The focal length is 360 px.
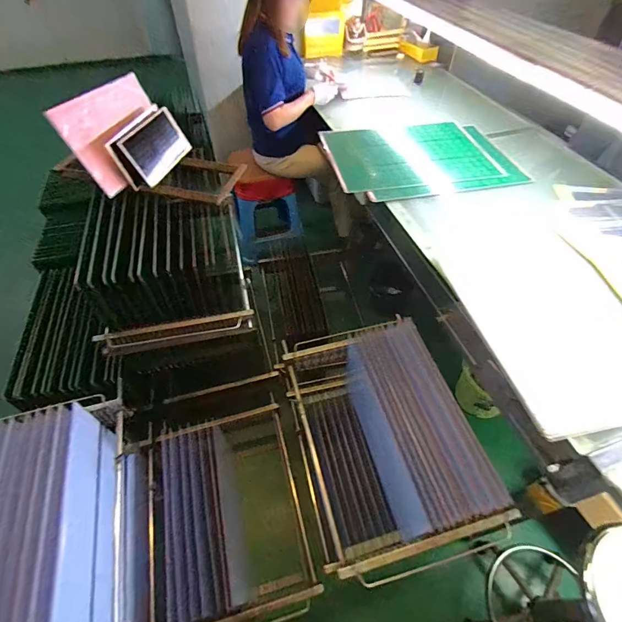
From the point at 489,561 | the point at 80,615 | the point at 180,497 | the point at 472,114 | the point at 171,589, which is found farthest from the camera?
the point at 472,114

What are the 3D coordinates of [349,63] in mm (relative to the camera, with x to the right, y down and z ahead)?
(211, -1365, 1983)

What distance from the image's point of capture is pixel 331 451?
1.12 meters

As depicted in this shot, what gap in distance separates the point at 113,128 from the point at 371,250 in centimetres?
108.7

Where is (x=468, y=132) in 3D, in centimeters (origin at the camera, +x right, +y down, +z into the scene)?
(60.4, -68.1, 137.6)

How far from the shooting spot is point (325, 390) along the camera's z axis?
4.040ft

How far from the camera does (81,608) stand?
28.41 inches

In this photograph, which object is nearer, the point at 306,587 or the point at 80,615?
the point at 80,615

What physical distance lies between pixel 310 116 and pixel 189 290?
999 mm

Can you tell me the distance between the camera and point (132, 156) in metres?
0.99

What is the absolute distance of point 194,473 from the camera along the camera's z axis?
1.05 metres

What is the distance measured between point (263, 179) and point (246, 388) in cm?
107.9

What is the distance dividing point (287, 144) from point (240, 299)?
86.4 centimetres

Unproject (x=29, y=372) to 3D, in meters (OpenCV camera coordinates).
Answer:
(-0.822, 0.179, 1.049)

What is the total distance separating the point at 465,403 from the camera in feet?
4.81

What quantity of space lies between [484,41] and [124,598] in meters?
2.45

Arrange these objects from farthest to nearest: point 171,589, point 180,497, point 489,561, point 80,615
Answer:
point 489,561, point 180,497, point 171,589, point 80,615

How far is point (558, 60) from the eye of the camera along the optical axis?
158.5 cm

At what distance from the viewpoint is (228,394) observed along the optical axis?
128.8cm

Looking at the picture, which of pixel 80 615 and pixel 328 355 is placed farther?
pixel 328 355

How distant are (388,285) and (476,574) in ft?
3.71

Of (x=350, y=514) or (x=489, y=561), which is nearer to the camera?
(x=350, y=514)

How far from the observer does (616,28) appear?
4.995 feet
